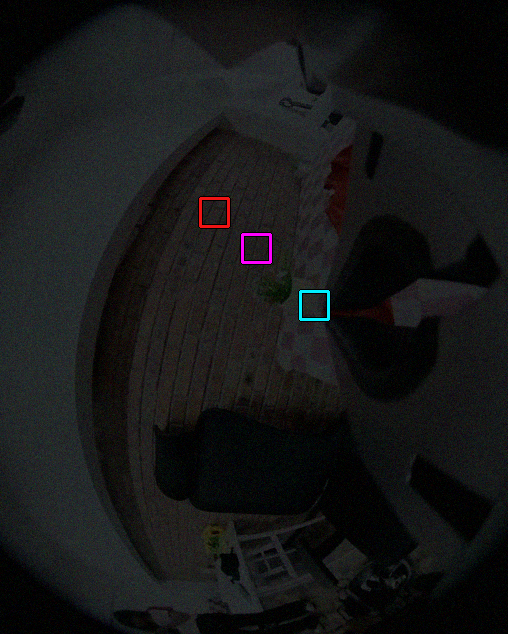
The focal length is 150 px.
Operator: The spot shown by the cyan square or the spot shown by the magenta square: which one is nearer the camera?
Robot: The spot shown by the cyan square
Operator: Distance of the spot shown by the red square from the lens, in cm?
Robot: Approximately 57.6 centimeters
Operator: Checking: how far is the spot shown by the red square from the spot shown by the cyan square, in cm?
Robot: Approximately 57.2 centimeters
